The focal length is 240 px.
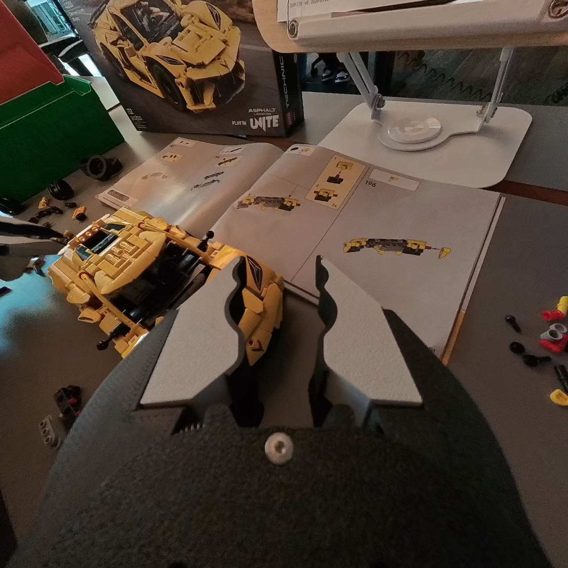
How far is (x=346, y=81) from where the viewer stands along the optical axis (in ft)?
6.363

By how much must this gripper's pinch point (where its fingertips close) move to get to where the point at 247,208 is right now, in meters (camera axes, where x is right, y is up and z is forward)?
(-0.043, 0.076, 0.135)

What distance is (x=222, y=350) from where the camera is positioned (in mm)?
76

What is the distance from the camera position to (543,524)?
4.78 inches

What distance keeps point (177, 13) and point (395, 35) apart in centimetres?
31.3

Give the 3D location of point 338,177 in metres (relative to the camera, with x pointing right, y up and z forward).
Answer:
(0.066, 0.128, 0.286)

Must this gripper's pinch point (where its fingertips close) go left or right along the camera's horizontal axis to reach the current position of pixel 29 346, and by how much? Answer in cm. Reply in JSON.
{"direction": "left", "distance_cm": 27.8}

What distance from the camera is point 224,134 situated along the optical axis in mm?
435

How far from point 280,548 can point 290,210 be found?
27.0 centimetres

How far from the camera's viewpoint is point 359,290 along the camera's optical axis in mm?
104

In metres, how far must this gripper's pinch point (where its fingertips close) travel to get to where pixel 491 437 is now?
0.120

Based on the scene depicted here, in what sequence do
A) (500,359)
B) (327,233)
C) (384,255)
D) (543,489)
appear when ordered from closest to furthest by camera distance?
(543,489), (500,359), (384,255), (327,233)

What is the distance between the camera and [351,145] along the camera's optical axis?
33.2cm

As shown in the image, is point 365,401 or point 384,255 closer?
point 365,401

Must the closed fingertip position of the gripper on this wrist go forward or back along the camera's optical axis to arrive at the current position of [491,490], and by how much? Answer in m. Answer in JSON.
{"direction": "back", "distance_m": 0.105}

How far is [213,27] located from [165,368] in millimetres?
435

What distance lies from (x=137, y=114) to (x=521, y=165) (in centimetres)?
64.5

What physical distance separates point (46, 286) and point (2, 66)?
3.014 feet

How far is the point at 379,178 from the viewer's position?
0.910ft

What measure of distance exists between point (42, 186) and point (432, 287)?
2.268 ft

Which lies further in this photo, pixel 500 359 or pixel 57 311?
pixel 57 311

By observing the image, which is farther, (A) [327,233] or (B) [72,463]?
(A) [327,233]

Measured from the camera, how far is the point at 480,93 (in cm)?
154.9

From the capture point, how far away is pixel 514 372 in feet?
0.520

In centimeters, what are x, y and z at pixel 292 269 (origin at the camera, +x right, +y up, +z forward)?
(0.8, 1.4, 23.6)

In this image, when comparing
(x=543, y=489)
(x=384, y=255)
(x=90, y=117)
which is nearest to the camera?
(x=543, y=489)

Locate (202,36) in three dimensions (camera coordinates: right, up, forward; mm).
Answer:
(-111, 337, 324)
